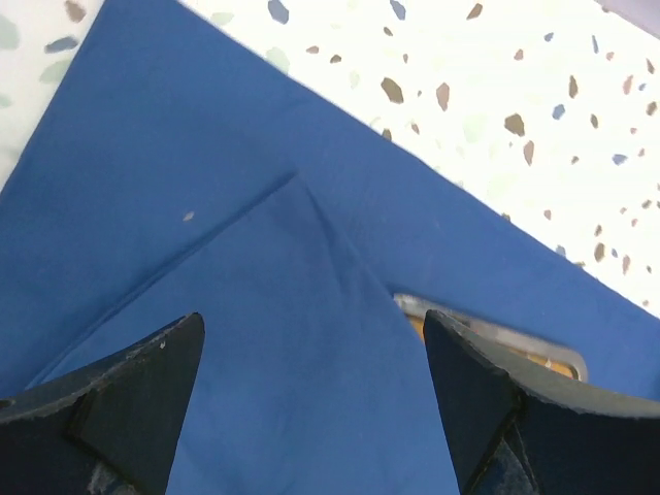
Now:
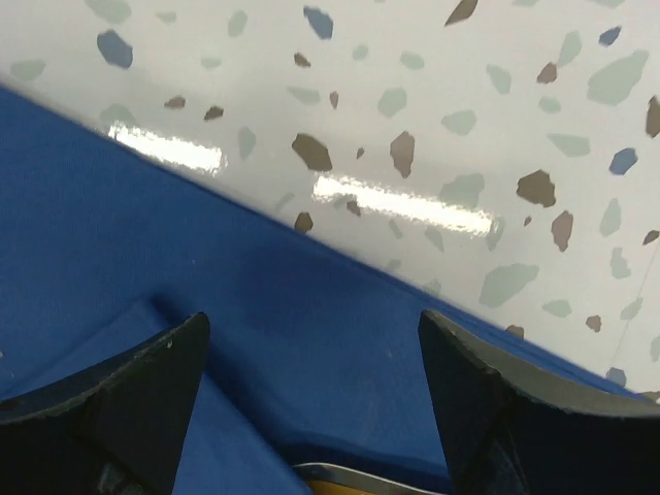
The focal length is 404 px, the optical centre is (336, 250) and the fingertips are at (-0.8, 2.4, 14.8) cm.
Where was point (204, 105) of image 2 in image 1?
[330, 53]
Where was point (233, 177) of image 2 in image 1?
[346, 102]
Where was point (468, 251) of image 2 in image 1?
[478, 160]
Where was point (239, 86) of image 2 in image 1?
[351, 43]
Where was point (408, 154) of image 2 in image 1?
[446, 96]
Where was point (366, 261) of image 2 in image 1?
[422, 163]
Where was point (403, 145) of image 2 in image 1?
[443, 91]
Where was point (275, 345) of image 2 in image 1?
[371, 216]
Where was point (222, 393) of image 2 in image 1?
[347, 237]
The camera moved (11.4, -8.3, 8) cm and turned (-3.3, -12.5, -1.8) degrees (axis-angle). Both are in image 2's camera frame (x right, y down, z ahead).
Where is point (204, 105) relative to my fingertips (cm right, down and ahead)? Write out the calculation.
In image 1: (330, 53)
Lens distortion: small
With the camera's turn undone = (330, 53) rotated by (3.3, 12.5, 1.8) degrees = (428, 20)
Parallax in x = 428 - 204 = 224 px
Pixels from centre = 428 - 336 = 92 px
Depth = (focal length * move right - pixels from centre * move ahead) / parallax = (404 * 11.4 - 92 * 8) / 224 = (4605.6 - 736) / 224 = 3869.6 / 224 = 17.3 cm
Right of the camera = (x - centre x) * depth / focal length = (204 - 336) * 17.3 / 404 = -5.7 cm
Down from the camera = (y - centre y) * depth / focal length = (105 - 250) * 17.3 / 404 = -6.2 cm
From the fingertips = (right, down, depth) - fingertips = (-5.7, -6.2, 17.3) - (-0.8, 2.4, 14.8) = (-4.9, -8.6, 2.5) cm
Between the fingers? no
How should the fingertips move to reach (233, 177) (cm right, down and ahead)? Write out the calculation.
In image 1: (346, 102)
Lens distortion: small
With the camera's turn undone = (346, 102) rotated by (3.3, 12.5, 1.8) degrees = (443, 72)
Parallax in x = 443 - 233 = 210 px
Pixels from centre = 443 - 336 = 107 px
Depth = (focal length * move right - pixels from centre * move ahead) / parallax = (404 * 11.4 - 107 * 8) / 210 = (4605.6 - 856) / 210 = 3749.6 / 210 = 17.9 cm
Right of the camera = (x - centre x) * depth / focal length = (233 - 336) * 17.9 / 404 = -4.6 cm
Down from the camera = (y - centre y) * depth / focal length = (177 - 250) * 17.9 / 404 = -3.2 cm
From the fingertips = (right, down, depth) - fingertips = (-4.6, -3.2, 17.9) - (-0.8, 2.4, 14.8) = (-3.8, -5.6, 3.1) cm
Between the fingers? no
